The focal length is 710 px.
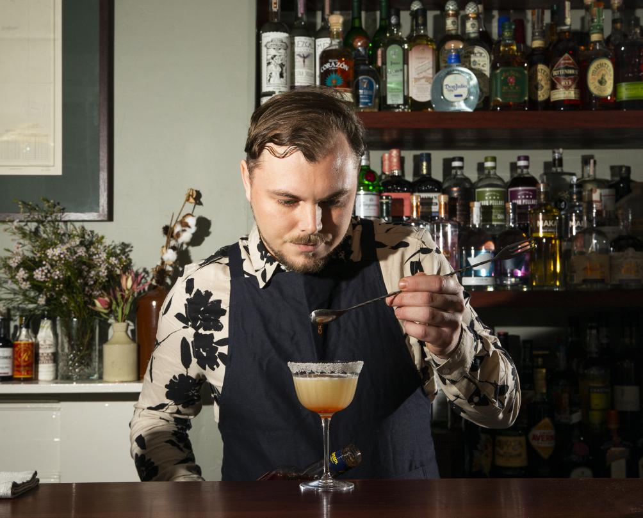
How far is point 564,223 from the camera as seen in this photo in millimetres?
2139

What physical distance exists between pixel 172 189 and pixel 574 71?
49.4 inches

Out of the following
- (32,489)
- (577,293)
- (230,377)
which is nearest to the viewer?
(32,489)

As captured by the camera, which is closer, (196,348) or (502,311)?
(196,348)

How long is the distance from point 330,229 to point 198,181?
1099 mm

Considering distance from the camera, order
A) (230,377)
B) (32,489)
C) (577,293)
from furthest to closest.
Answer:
(577,293)
(230,377)
(32,489)

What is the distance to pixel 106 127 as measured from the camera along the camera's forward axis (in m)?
2.19

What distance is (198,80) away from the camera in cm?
222

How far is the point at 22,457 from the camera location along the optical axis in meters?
2.04

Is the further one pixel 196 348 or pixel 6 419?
pixel 6 419

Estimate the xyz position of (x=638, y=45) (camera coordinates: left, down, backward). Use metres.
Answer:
(-0.94, -0.63, -2.11)

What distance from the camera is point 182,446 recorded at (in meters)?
1.29

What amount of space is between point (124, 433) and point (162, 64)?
1.12m

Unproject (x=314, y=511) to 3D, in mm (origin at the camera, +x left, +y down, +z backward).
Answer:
(8, 266, -751)

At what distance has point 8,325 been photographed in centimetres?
205

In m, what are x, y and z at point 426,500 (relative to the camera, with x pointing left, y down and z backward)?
(-0.12, 0.27, -0.80)

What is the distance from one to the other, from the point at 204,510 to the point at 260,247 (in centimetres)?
70

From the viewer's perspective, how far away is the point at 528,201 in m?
2.10

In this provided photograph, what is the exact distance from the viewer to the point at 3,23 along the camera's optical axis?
221 cm

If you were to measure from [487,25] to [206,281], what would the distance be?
1.42 metres

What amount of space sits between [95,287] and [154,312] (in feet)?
0.64

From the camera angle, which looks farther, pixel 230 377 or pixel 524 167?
pixel 524 167

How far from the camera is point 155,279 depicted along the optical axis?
2.06m
